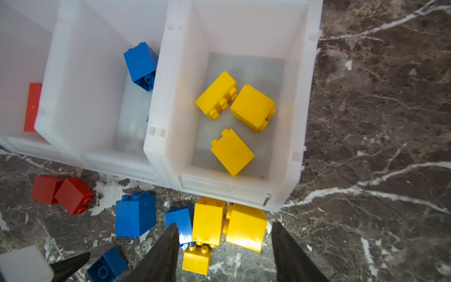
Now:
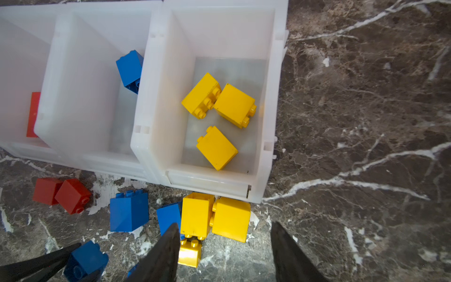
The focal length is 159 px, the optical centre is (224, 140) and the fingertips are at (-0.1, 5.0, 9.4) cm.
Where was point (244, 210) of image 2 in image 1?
[260, 219]
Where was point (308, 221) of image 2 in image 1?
[324, 230]
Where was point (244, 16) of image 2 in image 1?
[272, 12]
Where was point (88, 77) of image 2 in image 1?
[94, 70]
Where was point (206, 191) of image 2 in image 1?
[219, 198]
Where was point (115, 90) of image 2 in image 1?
[121, 85]
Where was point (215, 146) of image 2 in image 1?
[231, 150]
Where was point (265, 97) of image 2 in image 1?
[292, 101]
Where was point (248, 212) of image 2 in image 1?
[265, 221]
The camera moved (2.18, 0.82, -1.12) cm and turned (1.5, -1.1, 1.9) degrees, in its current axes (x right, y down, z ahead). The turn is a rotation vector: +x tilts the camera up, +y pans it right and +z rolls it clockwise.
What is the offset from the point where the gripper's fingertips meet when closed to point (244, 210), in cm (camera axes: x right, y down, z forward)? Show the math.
Match in image 1: (260, 219)
Lens distortion: small
Corrected for the turn = (260, 219) rotated by (-1.5, 1.1, -1.9) degrees = (266, 223)
Shift in x = 266 - 244 = 22 px
Pixels from centre = 266 - 224 = 42 px
Depth = (focal length * move right - pixels from centre * move ahead) / shift = (159 * 2.18 - 42 * (-1.12)) / 22 = (346.62 - (-47.04)) / 22 = 393.66 / 22 = 17.9 cm
Right of the camera ≈ 2.2 cm
Down from the camera ≈ 7.4 cm
Offset = (right, down, depth) - fingertips = (2.2, 7.4, 17.9) - (-0.1, 5.0, 9.4) = (2.3, 2.4, 8.5) cm
Between the fingers? no
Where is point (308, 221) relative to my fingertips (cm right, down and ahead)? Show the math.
Match in image 1: (324, 230)
Lens distortion: small
Corrected for the turn = (324, 230) rotated by (-1.5, 1.1, -1.9) degrees = (333, 233)
Shift in x = 333 - 308 = 25 px
Pixels from centre = 333 - 224 = 109 px
Depth = (focal length * move right - pixels from centre * move ahead) / shift = (159 * 2.18 - 109 * (-1.12)) / 25 = (346.62 - (-122.08)) / 25 = 468.7 / 25 = 18.7 cm
Right of the camera ≈ 9.9 cm
Down from the camera ≈ 9.0 cm
Offset = (right, down, depth) - fingertips = (9.9, 9.0, 18.7) - (-0.1, 5.0, 9.4) = (10.0, 4.0, 9.3) cm
Between the fingers? no
